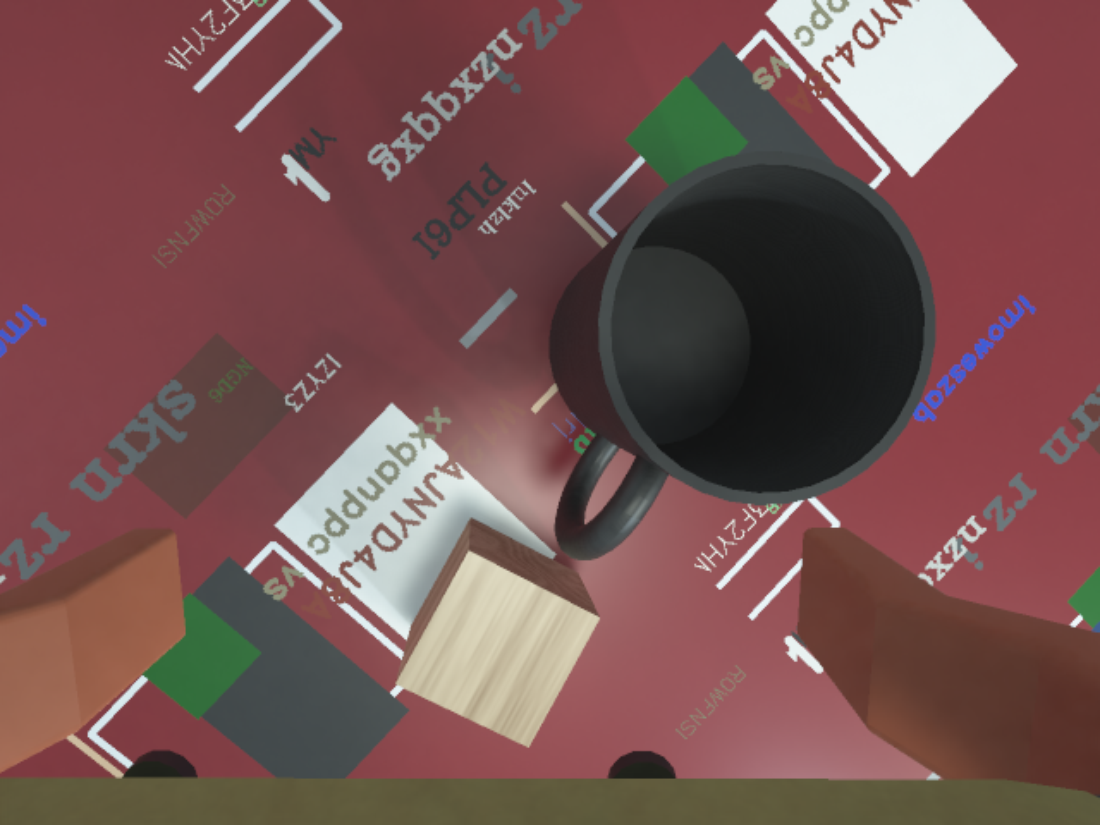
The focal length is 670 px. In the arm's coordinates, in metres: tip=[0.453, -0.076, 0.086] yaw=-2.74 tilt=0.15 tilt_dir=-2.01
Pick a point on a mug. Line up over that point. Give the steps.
Mug: at (741, 342)
Where the gripper would land: (483, 460)
Error right in the image ≈ 0.104 m
Error up in the image ≈ 0.047 m
Image right, in the arm's axes = (cos(yaw), sin(yaw)) = (cos(-2.74), sin(-2.74)) = (-0.920, -0.391)
Image up, in the arm's axes = (-sin(yaw), cos(yaw)) = (0.391, -0.920)
Move = error right × image right + error up × image up = 0.104 × (-0.920, -0.391) + 0.047 × (0.391, -0.920) = (-0.077, -0.084) m
Goal = tip + move = (0.453, -0.076) + (-0.077, -0.084) = (0.376, -0.160) m
Length of the move = √((-0.077)² + (-0.084)²) = 0.114 m
Lined up before the move (within 0.02 m)? 0.114 ≥ 0.02, so no
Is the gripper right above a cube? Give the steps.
Cube: at (497, 633)
Where the gripper would land: (483, 460)
Error right in the image ≈ 0.005 m
Error up in the image ≈ -0.050 m
Image right, in the arm's axes = (cos(yaw), sin(yaw)) = (cos(-2.74), sin(-2.74)) = (-0.920, -0.391)
Image up, in the arm's axes = (-sin(yaw), cos(yaw)) = (0.391, -0.920)
Move = error right × image right + error up × image up = 0.005 × (-0.920, -0.391) + (-0.050) × (0.391, -0.920) = (-0.024, 0.044) m
Goal = tip + move = (0.453, -0.076) + (-0.024, 0.044) = (0.429, -0.032) m
Length of the move = √((-0.024)² + 0.044²) = 0.050 m
Lined up (within 0.02 m)? 0.050 ≥ 0.02, so no
